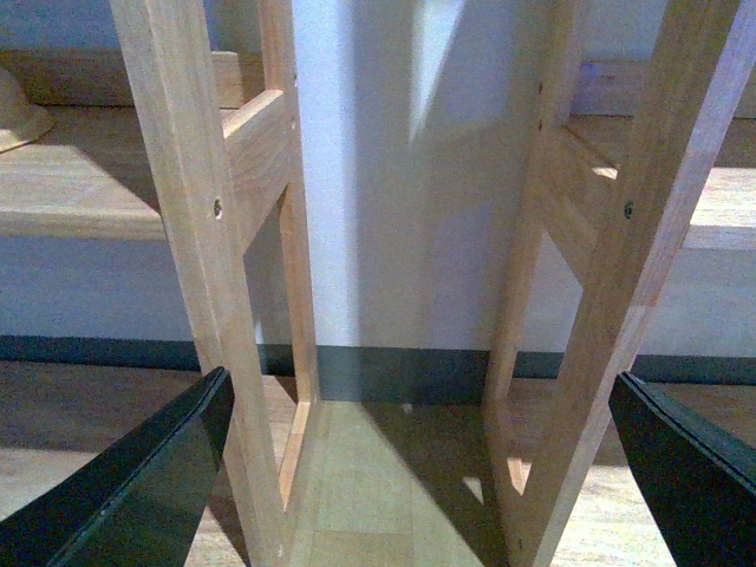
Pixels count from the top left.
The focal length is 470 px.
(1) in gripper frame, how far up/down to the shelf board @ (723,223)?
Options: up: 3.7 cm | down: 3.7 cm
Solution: down: 3.7 cm
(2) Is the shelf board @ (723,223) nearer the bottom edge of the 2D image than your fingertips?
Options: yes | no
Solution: no
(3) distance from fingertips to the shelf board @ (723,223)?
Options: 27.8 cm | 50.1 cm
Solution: 27.8 cm
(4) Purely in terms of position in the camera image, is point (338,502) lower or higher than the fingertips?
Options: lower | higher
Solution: lower
